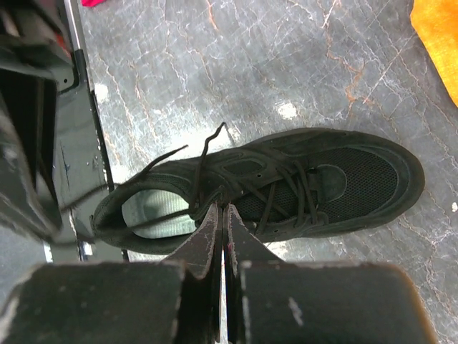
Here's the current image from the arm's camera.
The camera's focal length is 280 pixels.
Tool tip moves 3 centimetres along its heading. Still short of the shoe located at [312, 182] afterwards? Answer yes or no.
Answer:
yes
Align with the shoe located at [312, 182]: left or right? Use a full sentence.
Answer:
The lateral correction needed for the shoe located at [312, 182] is to the right.
